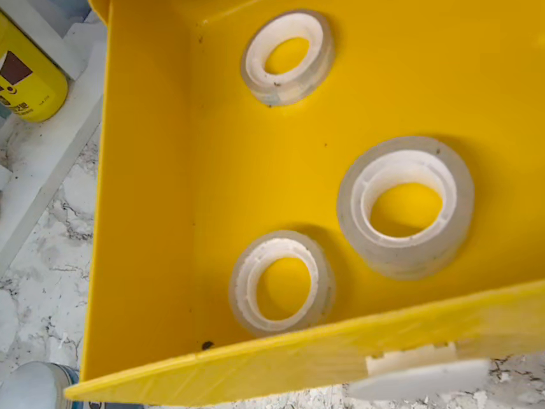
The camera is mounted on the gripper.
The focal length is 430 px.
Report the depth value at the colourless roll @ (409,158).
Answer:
~15.4 cm
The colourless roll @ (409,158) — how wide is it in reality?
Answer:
~4.6 cm
